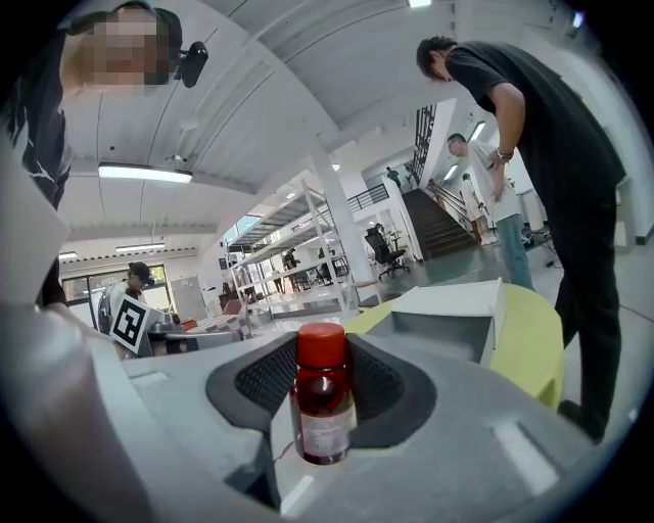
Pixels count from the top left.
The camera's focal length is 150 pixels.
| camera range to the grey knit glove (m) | Grey knit glove not visible |
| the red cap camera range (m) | 0.1 |
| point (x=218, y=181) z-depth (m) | 2.1 |
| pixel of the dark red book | No dark red book in this image |
